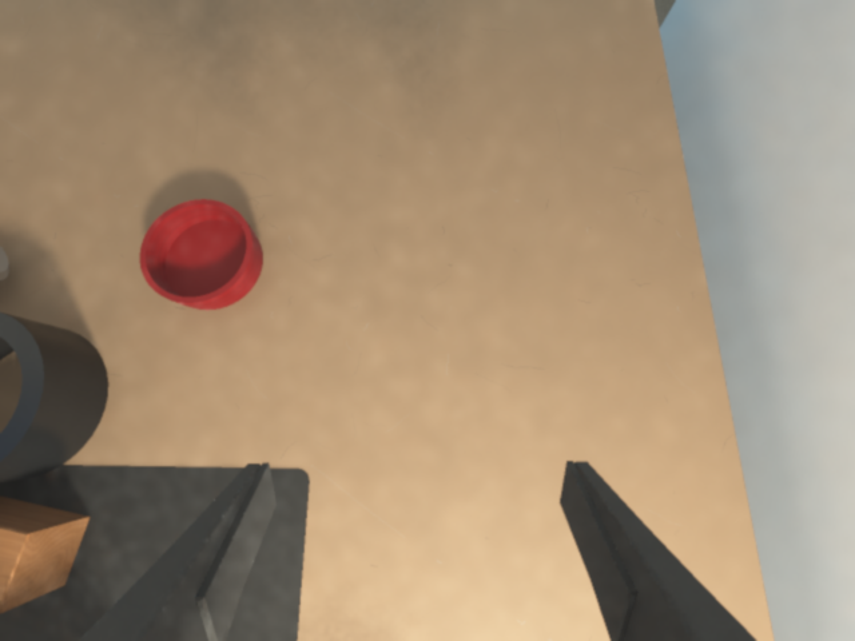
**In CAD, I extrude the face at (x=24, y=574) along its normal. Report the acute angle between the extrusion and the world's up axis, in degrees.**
90

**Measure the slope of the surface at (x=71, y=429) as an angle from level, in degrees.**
90

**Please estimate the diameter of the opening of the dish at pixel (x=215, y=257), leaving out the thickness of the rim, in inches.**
2.6

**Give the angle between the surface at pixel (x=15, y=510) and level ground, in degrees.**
90

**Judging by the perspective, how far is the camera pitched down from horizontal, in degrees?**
76

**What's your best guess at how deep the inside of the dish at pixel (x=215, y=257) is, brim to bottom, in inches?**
0.8

